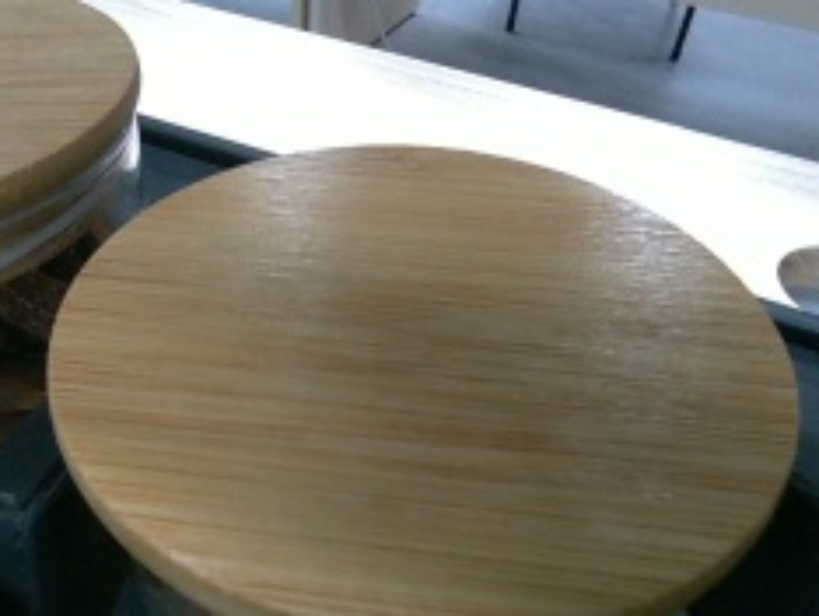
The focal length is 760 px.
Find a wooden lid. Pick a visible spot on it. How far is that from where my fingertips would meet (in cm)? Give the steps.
Where the fingertips would meet: at (384, 409), depth ≈ 11.2 cm
Wooden lid: at (425, 407), depth ≈ 5.8 cm
Forward = object depth − fingertip depth = 5.8 − 11.2 = -5.4 cm
Right of the fingertips ≈ -0.1 cm
Down from the fingertips ≈ -0.3 cm
Straight-line distance = √(forward² + right² + down²) = √((-5.4)² + (-0.1)² + (-0.3)²) = 5.4 cm
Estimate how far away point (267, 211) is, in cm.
7.7
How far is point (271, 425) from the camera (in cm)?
5.7
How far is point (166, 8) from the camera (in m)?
0.378
